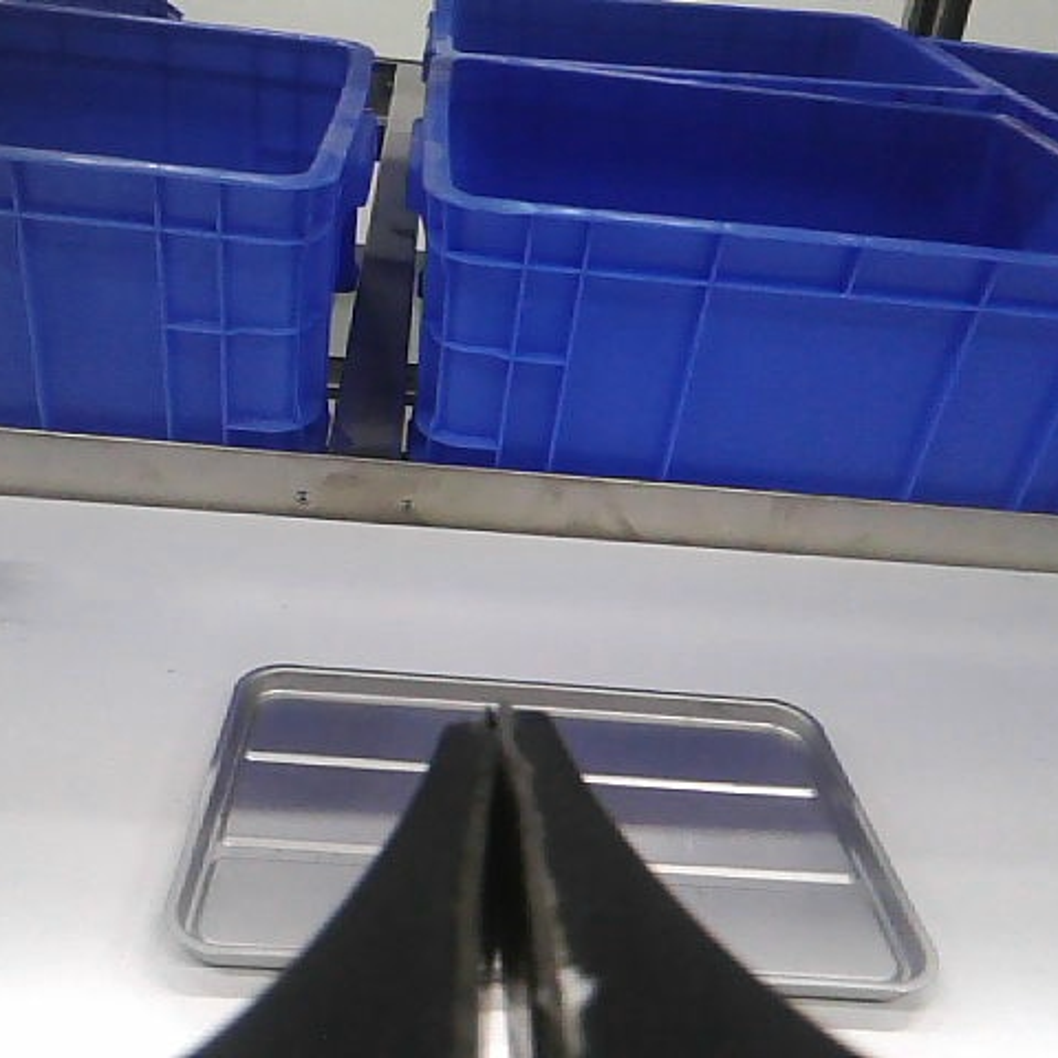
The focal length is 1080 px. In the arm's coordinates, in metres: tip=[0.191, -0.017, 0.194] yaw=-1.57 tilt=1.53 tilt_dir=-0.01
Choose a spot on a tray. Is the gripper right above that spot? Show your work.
Tray: at (728, 792)
Going straight down, the gripper lands: below the image
Error right in the image ≈ 0.105 m
Error up in the image ≈ 0.243 m
Image right, in the arm's axes = (cos(yaw), sin(yaw)) = (cos(-1.57), sin(-1.57)) = (0.001, -1.000)
Image up, in the arm's axes = (-sin(yaw), cos(yaw)) = (1.000, 0.001)
Move = error right × image right + error up × image up = 0.105 × (0.001, -1.000) + 0.243 × (1.000, 0.001) = (0.243, -0.105) m
Goal = tip + move = (0.191, -0.017) + (0.243, -0.105) = (0.434, -0.122) m
Length of the move = √(0.243² + (-0.105)²) = 0.265 m
Lined up (within 0.02 m)? 0.265 ≥ 0.02, so no
